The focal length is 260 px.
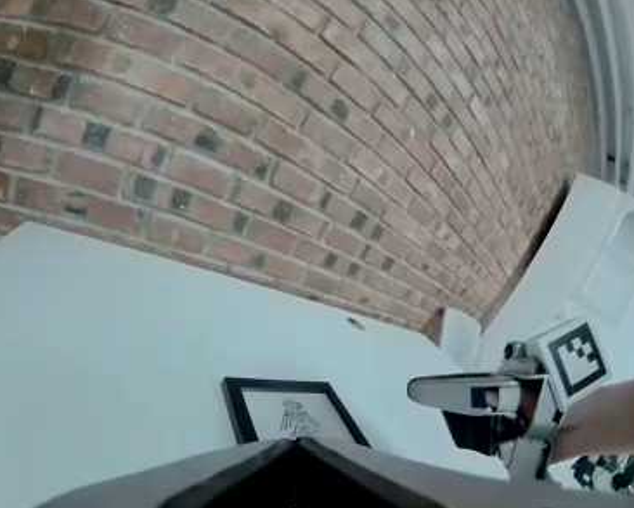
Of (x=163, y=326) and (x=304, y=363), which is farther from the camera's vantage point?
(x=304, y=363)

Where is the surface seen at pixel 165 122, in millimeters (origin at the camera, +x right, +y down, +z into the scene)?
(-239, -226, 383)

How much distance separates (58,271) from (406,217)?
755 millimetres

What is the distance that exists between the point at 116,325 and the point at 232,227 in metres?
0.305

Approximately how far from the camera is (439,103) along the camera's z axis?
623mm

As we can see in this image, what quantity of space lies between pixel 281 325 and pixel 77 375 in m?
0.329

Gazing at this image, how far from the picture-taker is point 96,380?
0.161m

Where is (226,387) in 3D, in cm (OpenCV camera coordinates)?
(-9.1, 13.1, 22.6)

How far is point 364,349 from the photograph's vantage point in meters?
0.539

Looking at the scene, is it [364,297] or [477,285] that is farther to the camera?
[477,285]

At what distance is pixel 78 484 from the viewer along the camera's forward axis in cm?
8.2

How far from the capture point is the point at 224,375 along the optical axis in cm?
25.6

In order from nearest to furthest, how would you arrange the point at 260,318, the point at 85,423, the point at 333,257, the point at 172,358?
the point at 85,423, the point at 172,358, the point at 260,318, the point at 333,257

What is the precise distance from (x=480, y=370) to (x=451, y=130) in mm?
1170

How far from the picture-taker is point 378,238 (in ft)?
2.313

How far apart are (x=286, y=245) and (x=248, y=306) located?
0.181 m

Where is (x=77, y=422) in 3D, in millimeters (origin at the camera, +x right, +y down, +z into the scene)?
(-177, 113, 119)

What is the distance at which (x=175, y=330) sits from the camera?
0.931 feet

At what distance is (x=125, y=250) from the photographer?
1.304ft

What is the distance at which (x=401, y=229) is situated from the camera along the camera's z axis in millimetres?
732

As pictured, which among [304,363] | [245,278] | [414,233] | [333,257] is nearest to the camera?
[304,363]

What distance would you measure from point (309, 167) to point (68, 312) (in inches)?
18.62

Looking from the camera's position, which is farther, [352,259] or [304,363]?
[352,259]
